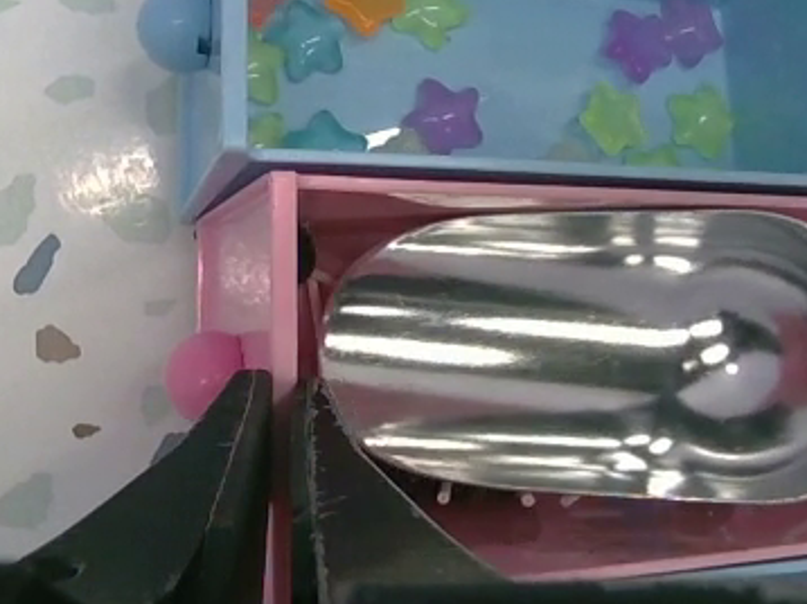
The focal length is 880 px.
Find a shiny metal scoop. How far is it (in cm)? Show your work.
Pixel: (688, 357)
Edges: (672, 499), (684, 213)
Apparent span = √((684 - 672)² + (499 - 213)²) = 286 px
Real span ≈ 5.7 cm
Distance = focal length · real span / apparent span = 880 · 5.7 / 286 = 17.5 cm
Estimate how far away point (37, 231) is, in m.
0.214
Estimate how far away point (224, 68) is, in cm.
15.0
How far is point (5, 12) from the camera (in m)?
0.215
